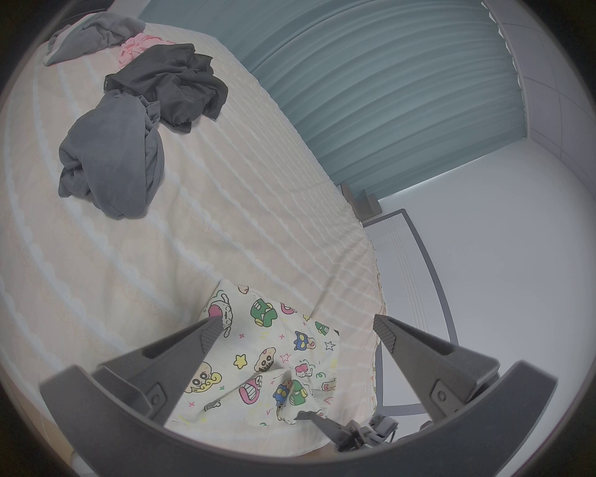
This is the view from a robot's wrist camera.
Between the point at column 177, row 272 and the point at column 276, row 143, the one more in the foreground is the point at column 177, row 272.
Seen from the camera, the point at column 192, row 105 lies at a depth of 9.2 inches.
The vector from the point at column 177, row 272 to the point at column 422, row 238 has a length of 55.3 inches.
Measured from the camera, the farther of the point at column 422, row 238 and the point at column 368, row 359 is the point at column 422, row 238.
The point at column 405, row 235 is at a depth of 45.1 inches.
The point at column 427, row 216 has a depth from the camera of 44.1 inches.
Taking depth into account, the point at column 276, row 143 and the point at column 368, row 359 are 39.8 inches apart.
